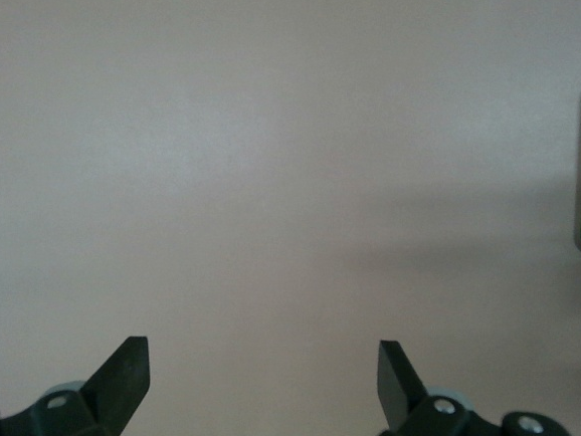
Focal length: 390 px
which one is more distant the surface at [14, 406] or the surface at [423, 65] surface at [14, 406]
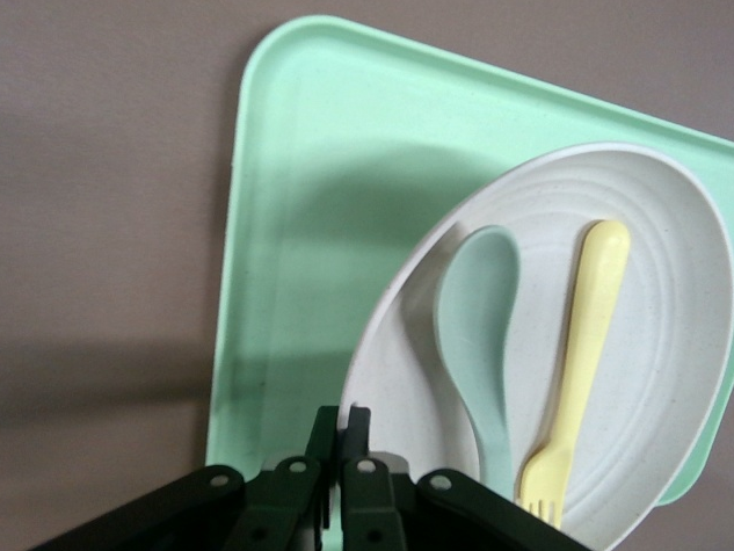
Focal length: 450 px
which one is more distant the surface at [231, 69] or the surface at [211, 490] surface at [231, 69]
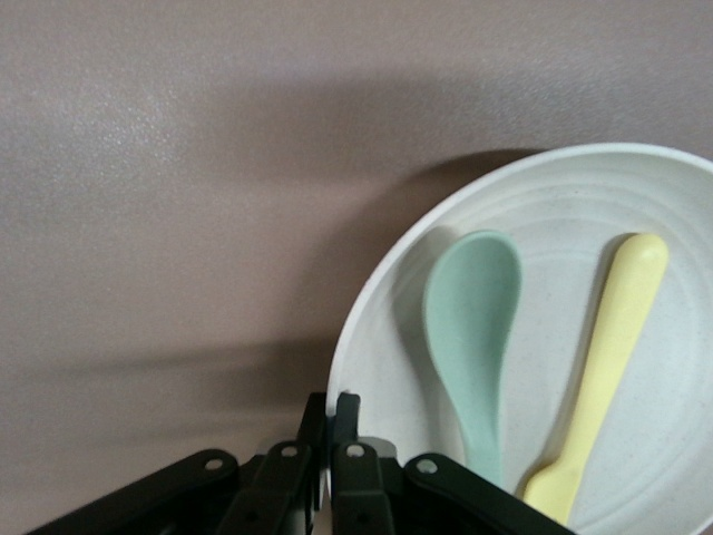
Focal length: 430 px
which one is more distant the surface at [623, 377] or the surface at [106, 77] surface at [623, 377]
